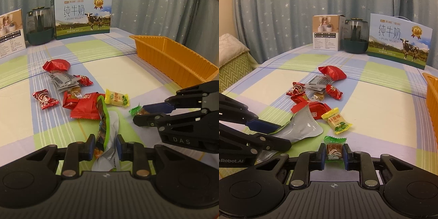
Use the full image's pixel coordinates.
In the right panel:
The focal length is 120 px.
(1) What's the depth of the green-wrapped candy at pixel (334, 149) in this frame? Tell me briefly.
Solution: Depth: 13.3 centimeters.
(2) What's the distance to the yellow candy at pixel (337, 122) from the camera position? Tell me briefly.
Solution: Looks like 19.4 centimeters.
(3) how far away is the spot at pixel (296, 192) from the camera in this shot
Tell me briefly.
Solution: Roughly 4.8 centimeters.
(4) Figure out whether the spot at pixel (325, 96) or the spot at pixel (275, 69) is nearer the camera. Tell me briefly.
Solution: Should be the spot at pixel (325, 96).
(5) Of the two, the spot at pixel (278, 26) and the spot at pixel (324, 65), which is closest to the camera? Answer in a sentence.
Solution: That's the spot at pixel (324, 65).
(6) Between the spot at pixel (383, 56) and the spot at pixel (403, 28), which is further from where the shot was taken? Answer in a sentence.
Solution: The spot at pixel (383, 56) is farther.
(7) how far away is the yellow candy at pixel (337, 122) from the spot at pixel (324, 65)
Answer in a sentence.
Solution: My estimate is 27.0 centimeters.
